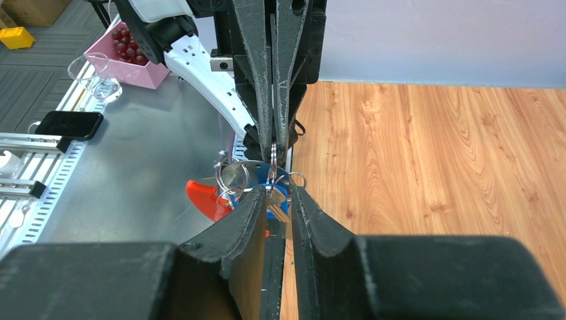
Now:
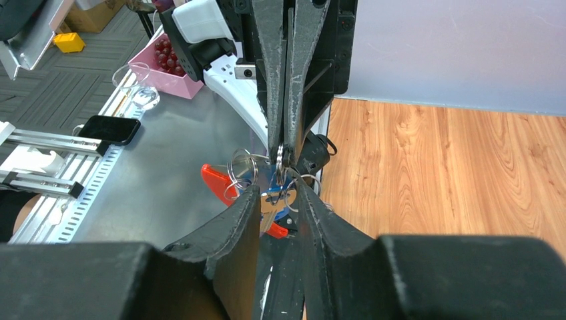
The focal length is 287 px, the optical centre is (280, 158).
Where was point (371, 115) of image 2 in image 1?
[337, 95]
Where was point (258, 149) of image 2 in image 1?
[228, 136]
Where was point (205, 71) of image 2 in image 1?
[166, 53]
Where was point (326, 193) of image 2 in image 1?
[298, 172]
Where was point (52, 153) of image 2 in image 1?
[6, 153]
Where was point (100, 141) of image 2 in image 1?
[60, 137]
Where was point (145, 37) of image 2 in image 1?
[102, 28]
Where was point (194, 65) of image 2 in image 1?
[153, 47]
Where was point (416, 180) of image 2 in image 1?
[382, 154]
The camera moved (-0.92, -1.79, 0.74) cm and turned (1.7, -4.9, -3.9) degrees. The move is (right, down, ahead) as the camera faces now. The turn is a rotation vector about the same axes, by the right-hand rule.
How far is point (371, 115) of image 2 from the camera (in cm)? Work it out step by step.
Match in image 1: (337, 95)
Lens distortion: small
With the camera's turn undone = (337, 95) rotated by (-1.7, 4.9, 3.9) degrees = (367, 108)
Shift in y = 108 − 115 = -7 px, too small to triangulate
Estimated depth ≈ 67.4 cm
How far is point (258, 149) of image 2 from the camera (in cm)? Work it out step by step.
Match in image 1: (228, 136)
Lens distortion: small
With the camera's turn undone = (228, 136) rotated by (-1.7, 4.9, 3.9) degrees = (254, 142)
Shift in y = 142 − 149 = -7 px, too small to triangulate
Estimated depth ≈ 64.4 cm
